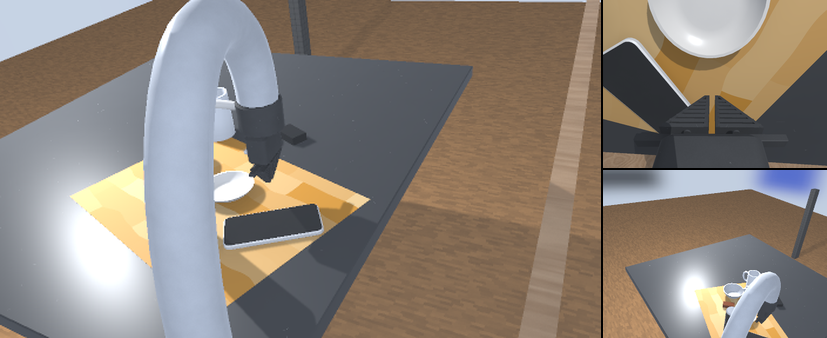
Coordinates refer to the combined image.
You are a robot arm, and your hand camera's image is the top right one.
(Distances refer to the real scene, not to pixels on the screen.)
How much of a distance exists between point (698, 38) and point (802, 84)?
0.146 metres

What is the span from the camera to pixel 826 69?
171 mm

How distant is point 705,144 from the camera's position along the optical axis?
0.284 feet

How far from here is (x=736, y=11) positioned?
5.05 inches

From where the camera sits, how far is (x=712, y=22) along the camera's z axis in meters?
0.134

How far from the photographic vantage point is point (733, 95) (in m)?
0.191

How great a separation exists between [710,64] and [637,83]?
0.089m

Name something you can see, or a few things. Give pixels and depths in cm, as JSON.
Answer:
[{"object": "bowl", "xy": [709, 24], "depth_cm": 13.4}, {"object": "phone", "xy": [641, 83], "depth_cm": 16.8}]

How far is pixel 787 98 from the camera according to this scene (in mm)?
197

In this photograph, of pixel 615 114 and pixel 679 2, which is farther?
pixel 615 114

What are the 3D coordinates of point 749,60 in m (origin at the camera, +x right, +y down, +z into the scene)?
(0.040, -0.027, 0.161)

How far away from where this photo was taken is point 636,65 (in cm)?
15.4

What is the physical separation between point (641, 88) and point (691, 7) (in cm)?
11.2

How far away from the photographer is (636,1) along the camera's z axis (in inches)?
4.96

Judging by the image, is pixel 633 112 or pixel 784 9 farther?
pixel 633 112

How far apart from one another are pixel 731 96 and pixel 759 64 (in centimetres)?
5.8

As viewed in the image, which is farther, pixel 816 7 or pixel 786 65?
pixel 786 65

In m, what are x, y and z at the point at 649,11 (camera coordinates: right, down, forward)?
(-0.061, -0.067, 0.131)
